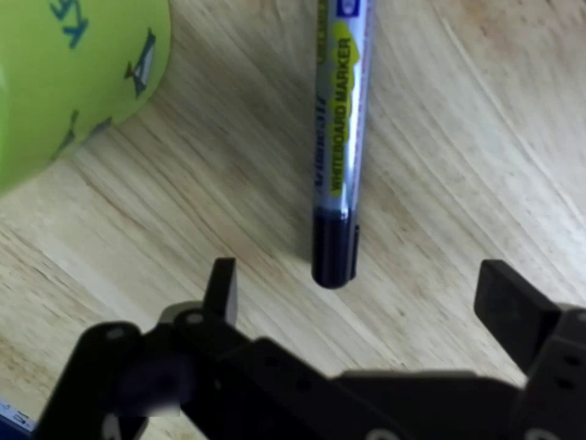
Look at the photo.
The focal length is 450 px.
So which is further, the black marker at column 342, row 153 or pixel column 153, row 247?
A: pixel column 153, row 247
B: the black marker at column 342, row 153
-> A: pixel column 153, row 247
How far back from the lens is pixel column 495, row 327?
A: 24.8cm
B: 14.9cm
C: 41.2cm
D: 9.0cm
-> B: 14.9cm
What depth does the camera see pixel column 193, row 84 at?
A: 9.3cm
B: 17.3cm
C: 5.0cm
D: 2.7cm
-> B: 17.3cm
